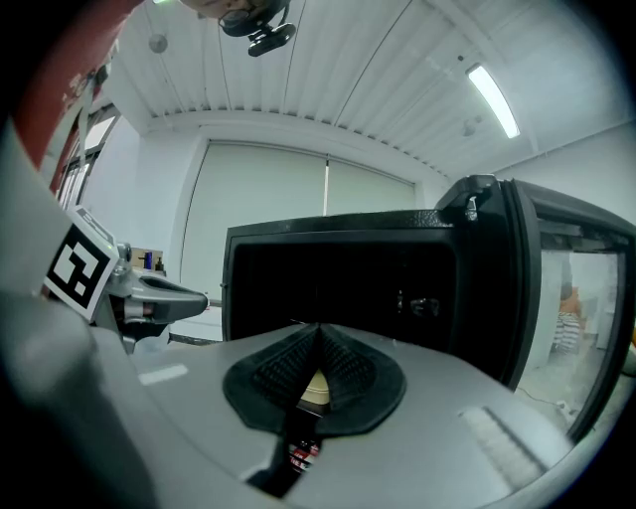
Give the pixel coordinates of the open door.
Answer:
(556, 289)

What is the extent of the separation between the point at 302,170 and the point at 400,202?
1.714 metres

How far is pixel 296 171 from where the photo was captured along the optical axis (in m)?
1.863

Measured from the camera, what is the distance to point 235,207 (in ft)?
5.306

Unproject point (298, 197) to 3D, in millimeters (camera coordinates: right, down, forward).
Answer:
(-282, -690, 1858)

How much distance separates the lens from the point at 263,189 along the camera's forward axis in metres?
1.729

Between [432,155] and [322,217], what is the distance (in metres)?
3.094

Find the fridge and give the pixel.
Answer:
(327, 289)

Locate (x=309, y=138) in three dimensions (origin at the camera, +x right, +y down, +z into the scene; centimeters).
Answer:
(-14.7, -151.1, 174.1)

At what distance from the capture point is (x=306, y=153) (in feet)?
6.245

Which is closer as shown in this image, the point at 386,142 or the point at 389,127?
the point at 389,127

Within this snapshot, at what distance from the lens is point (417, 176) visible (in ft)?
7.406

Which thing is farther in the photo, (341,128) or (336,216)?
(341,128)

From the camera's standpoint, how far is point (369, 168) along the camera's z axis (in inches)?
86.23

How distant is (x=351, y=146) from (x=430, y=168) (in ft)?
5.876

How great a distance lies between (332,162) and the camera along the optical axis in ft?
6.637

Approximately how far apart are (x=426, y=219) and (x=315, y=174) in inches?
82.25

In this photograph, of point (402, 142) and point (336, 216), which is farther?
point (402, 142)

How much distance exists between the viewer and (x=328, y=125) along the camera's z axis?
68.10 inches
